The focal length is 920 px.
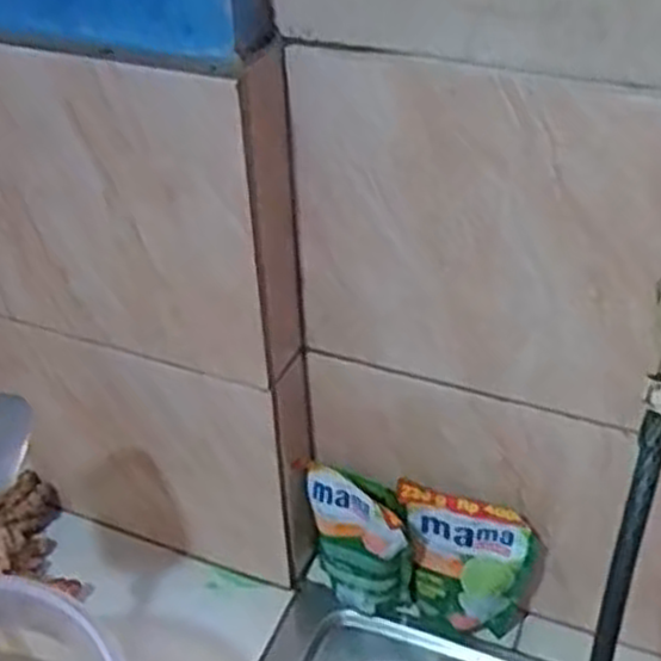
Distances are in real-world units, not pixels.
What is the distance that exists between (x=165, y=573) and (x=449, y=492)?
29.6cm

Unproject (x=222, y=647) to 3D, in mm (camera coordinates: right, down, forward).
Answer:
(-97, 286, 824)

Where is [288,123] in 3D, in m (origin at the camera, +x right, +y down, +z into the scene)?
(-0.028, -0.138, 0.621)

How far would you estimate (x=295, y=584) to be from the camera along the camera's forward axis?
0.87 meters

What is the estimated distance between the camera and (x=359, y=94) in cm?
59.4

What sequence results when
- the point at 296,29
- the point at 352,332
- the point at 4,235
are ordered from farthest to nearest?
1. the point at 4,235
2. the point at 352,332
3. the point at 296,29

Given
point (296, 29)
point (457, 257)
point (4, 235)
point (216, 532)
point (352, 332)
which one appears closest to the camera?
point (296, 29)

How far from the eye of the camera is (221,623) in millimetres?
839

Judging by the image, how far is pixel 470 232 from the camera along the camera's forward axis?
0.63m

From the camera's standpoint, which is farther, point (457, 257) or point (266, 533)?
point (266, 533)

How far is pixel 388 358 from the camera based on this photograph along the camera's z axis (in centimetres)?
72.1

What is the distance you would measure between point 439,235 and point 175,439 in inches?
12.64

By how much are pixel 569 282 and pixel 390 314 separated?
0.14 metres

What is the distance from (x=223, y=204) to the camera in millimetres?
610

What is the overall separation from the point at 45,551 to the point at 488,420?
473mm

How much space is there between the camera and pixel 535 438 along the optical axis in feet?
2.31

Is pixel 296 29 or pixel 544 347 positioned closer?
pixel 296 29

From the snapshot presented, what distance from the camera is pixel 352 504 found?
788mm

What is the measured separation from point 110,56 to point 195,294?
0.567 ft

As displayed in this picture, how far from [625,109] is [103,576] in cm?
64.8

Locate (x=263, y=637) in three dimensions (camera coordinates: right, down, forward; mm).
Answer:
(-61, 278, 828)

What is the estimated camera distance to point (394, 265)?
2.204 feet

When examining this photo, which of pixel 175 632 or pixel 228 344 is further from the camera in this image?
pixel 175 632
